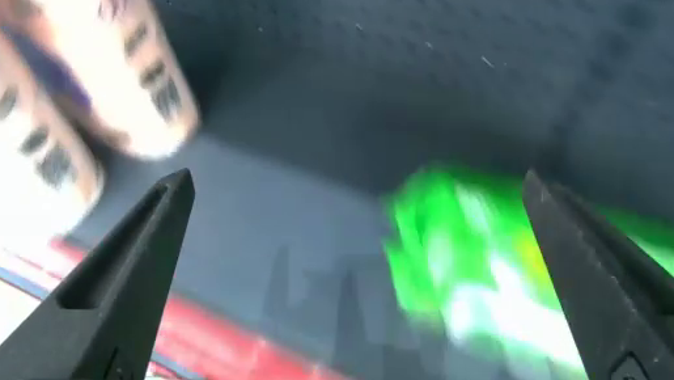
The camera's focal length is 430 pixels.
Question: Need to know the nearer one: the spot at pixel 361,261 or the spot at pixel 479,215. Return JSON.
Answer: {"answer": "spot at pixel 479,215"}

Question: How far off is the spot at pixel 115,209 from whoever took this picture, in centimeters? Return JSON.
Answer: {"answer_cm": 34.7}

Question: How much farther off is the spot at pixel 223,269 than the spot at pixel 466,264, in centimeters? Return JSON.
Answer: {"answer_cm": 10.2}

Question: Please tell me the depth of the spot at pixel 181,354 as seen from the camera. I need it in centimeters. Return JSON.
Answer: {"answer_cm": 29.6}

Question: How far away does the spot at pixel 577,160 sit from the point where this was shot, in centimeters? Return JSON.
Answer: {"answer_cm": 37.2}

